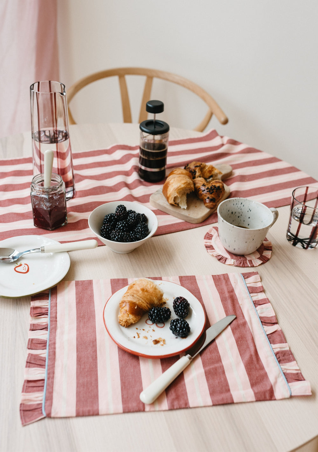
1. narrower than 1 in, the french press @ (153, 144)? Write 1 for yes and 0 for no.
0
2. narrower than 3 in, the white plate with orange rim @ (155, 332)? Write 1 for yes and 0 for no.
0
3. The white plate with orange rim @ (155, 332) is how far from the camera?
36.0 in
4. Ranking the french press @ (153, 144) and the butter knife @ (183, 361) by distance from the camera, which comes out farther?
the french press
